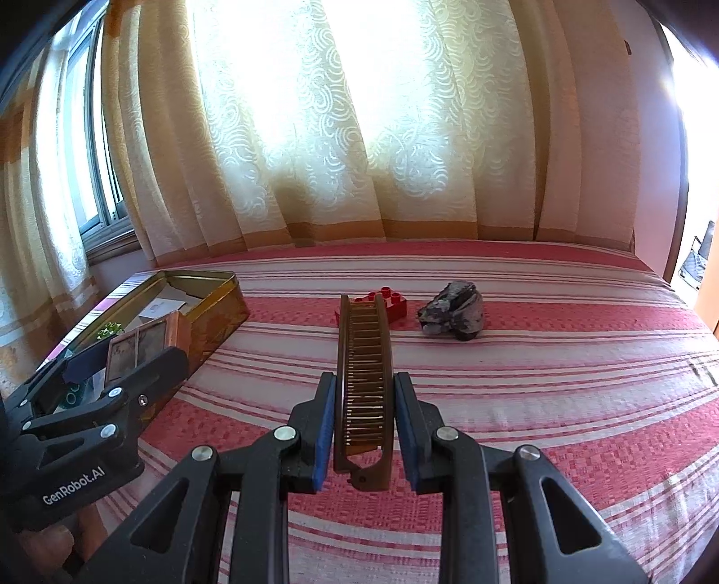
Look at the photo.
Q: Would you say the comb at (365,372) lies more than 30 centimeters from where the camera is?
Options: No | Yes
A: No
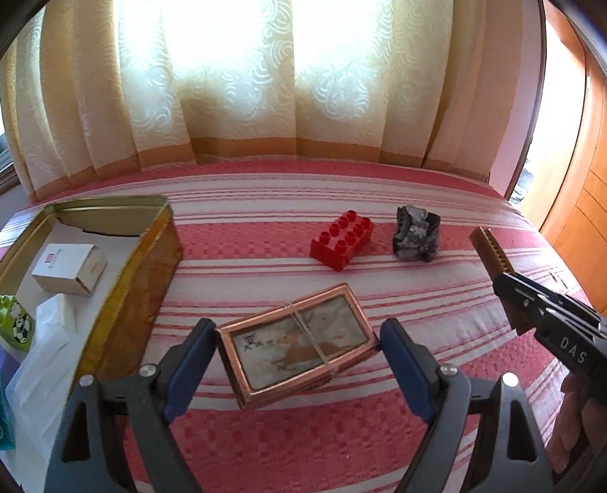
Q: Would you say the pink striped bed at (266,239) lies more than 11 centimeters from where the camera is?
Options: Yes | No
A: Yes
